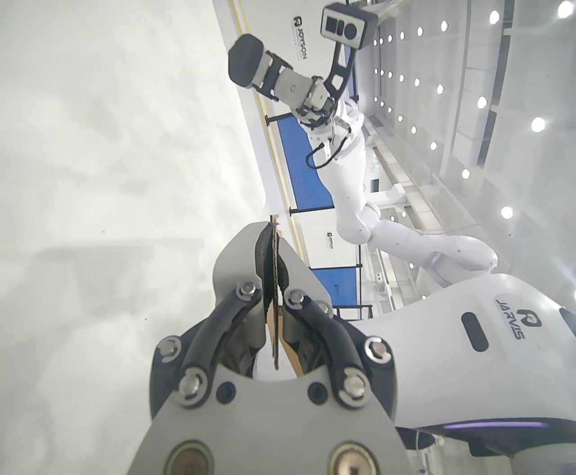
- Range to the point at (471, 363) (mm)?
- 311 mm
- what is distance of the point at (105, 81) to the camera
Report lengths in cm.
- 21.9 cm
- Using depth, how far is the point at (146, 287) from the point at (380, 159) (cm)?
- 713.7 cm
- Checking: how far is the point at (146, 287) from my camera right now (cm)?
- 26.2 cm
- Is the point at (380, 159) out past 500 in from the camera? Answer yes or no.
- no
